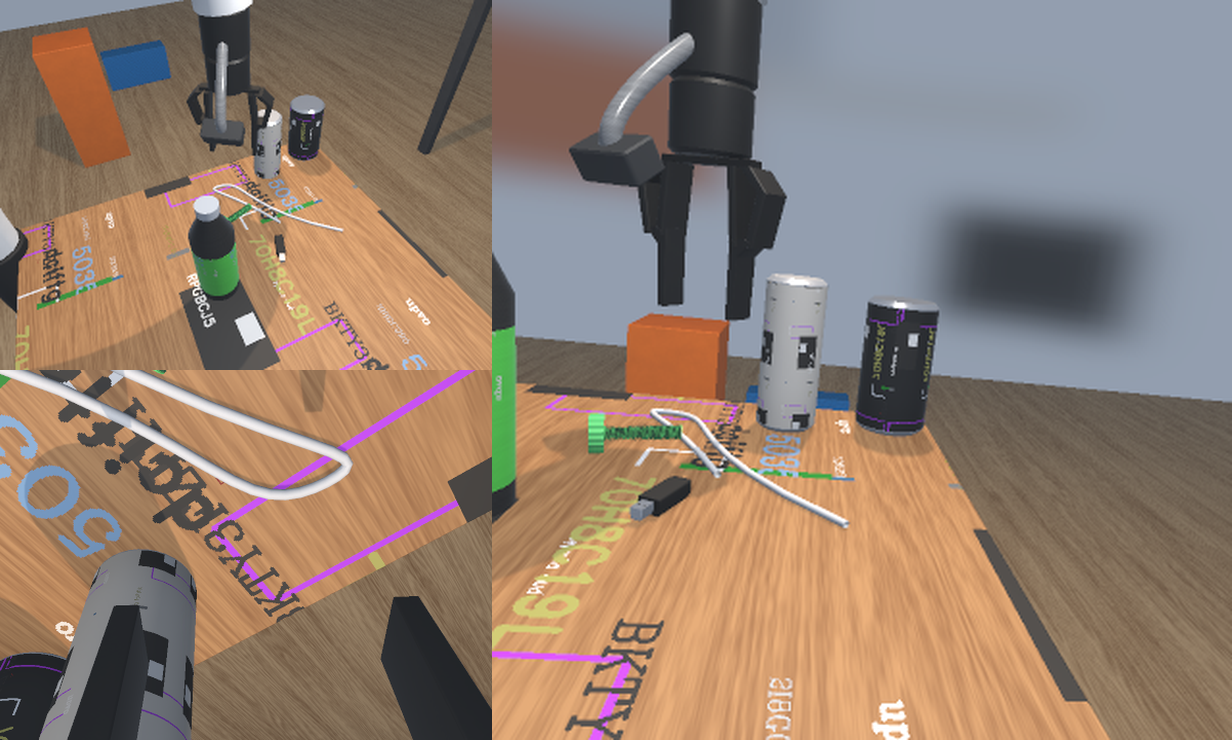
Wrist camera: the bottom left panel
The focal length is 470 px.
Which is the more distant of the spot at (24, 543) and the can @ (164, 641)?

The spot at (24, 543)

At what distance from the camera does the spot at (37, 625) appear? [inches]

About 10.0 inches

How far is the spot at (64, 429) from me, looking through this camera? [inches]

About 7.6 inches

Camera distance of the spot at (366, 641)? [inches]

About 59.5 inches

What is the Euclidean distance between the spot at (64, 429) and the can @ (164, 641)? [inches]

About 3.8 inches

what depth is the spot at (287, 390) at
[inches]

About 7.5 inches

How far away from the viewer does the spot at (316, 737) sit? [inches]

About 70.3 inches

